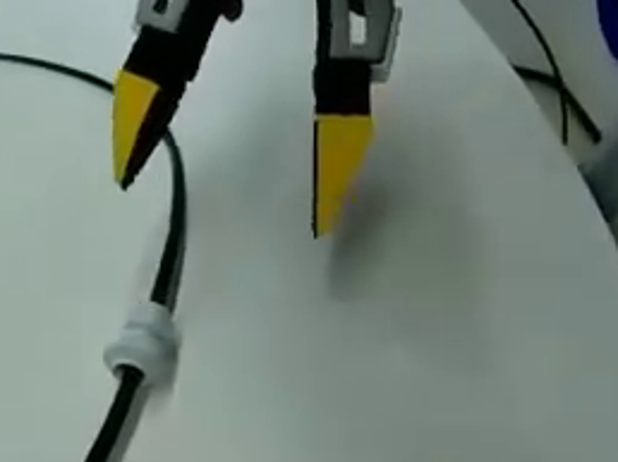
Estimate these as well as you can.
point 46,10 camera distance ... 19.4 in.
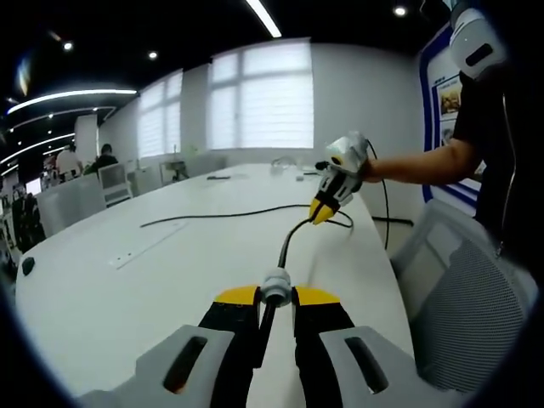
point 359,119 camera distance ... 80.6 in.
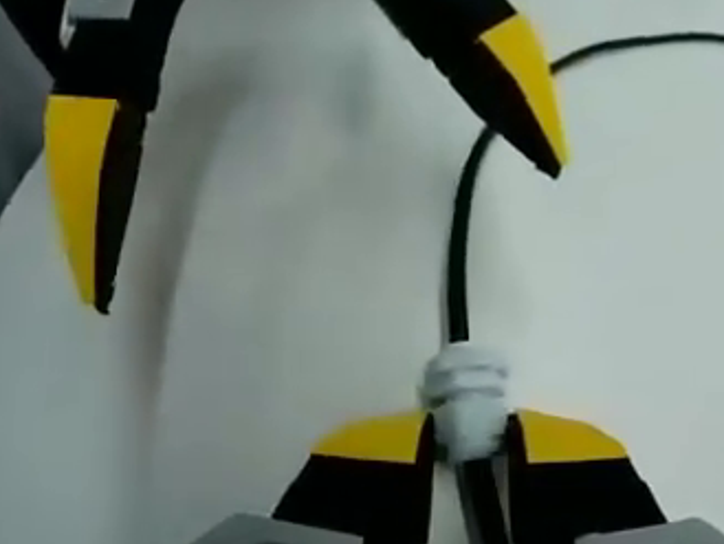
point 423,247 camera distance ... 6.6 in.
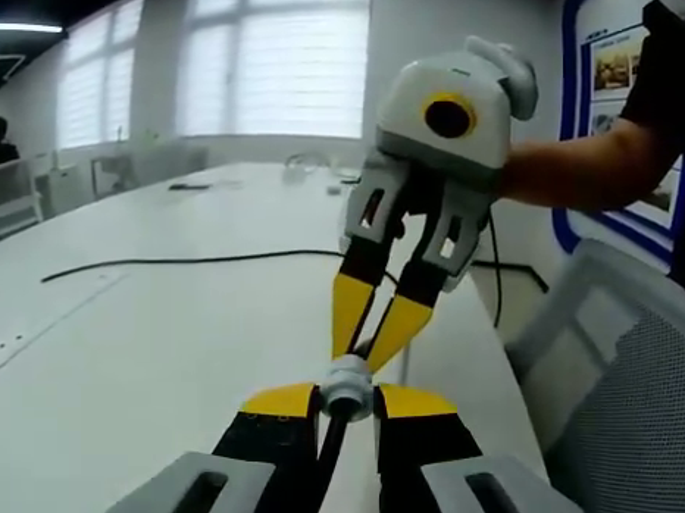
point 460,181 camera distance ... 6.9 in.
